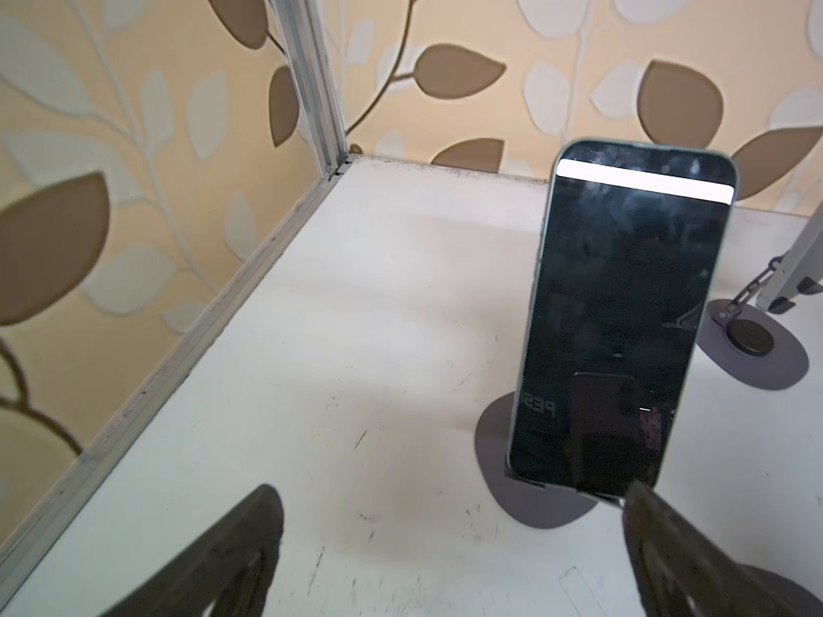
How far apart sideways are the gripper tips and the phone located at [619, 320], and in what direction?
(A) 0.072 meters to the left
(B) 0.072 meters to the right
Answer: B
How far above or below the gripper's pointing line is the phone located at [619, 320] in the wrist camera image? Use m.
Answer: 0.017 meters up
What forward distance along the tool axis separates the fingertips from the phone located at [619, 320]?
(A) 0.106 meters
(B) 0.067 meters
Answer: B
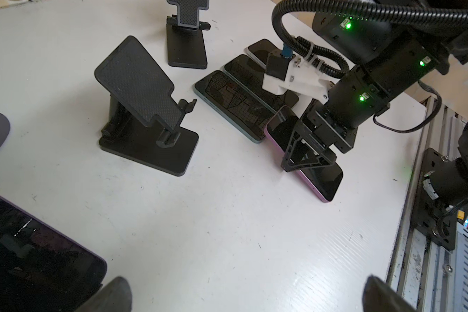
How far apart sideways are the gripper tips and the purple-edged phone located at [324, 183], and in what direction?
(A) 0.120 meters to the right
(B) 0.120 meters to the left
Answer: A
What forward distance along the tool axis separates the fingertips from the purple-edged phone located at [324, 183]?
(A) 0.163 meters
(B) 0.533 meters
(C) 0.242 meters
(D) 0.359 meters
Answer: C
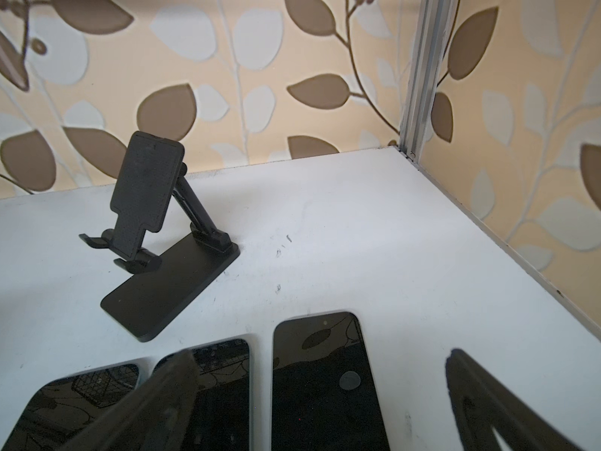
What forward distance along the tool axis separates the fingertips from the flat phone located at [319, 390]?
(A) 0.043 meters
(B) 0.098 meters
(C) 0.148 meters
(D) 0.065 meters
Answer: A
